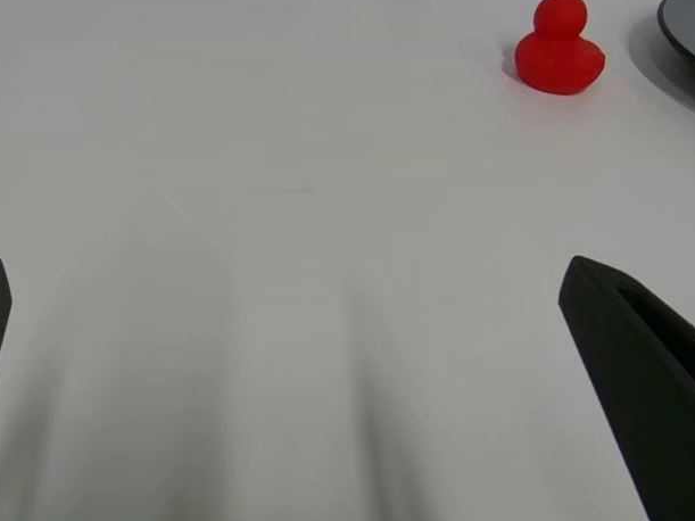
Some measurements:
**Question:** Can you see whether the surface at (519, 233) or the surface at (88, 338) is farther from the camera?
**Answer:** The surface at (519, 233).

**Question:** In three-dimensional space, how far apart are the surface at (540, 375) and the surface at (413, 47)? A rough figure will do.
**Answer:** 10 inches.

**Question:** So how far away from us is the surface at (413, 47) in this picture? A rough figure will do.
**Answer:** 18 inches.

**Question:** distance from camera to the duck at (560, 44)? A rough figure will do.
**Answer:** 16 inches.

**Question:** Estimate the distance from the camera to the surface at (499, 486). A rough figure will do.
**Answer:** 9 inches.

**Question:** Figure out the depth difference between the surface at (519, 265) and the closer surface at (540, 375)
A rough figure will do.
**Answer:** 2 inches.

